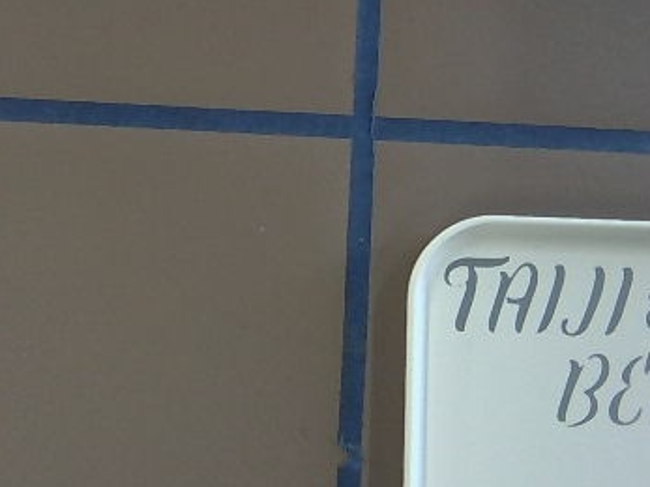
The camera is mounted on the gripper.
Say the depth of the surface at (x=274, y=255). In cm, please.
About 36.4 cm.
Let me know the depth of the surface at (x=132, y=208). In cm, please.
Close to 35.7 cm.
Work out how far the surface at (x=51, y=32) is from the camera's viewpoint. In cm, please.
That's 35.1 cm.
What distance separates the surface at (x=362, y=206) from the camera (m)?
Around 0.368 m.
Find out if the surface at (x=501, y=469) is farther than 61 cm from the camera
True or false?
False
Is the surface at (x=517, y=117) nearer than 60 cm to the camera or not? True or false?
True
